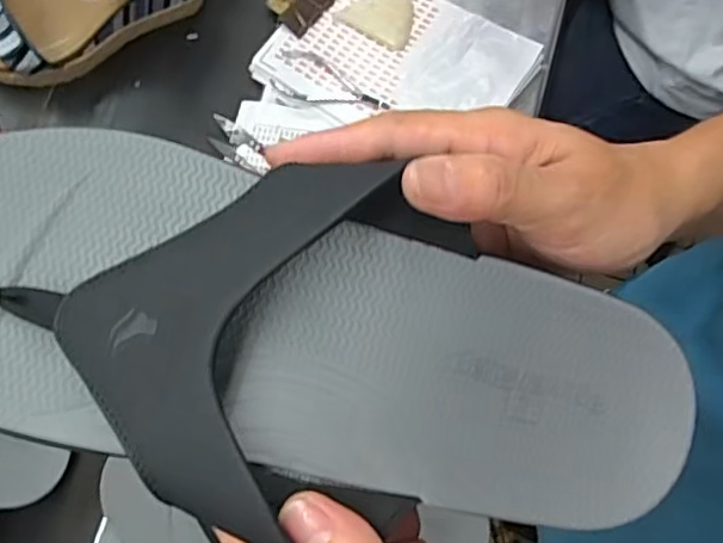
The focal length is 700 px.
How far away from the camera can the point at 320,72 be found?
0.623 m

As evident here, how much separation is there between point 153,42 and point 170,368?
1.753 feet

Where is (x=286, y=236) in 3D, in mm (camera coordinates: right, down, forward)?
(-21, -10, 204)

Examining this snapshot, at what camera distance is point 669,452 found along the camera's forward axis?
232 millimetres

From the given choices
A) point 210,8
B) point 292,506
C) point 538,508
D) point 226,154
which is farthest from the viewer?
point 210,8

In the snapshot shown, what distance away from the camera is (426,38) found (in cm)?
62.2

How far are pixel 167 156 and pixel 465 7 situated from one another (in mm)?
471

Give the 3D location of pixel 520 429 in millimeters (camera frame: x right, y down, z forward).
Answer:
(54, 53, 234)

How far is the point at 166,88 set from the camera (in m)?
0.654

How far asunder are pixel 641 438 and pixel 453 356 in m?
0.071

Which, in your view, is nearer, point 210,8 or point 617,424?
point 617,424

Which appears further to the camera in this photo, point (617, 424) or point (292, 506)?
point (617, 424)

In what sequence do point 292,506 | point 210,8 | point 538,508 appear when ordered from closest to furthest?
point 292,506
point 538,508
point 210,8

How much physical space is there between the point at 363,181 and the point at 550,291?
3.01 inches

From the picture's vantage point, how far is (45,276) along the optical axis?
9.11 inches

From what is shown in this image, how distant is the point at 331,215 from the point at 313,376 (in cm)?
5.6

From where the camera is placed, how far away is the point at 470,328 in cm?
23.4

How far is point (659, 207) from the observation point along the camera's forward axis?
243 mm

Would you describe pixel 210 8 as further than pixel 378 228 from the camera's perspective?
Yes

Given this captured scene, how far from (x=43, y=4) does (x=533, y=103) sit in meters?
0.441

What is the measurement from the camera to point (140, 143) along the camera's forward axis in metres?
0.240

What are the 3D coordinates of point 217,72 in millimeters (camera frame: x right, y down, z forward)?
(-135, -188, 665)

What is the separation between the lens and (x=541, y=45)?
59.9cm
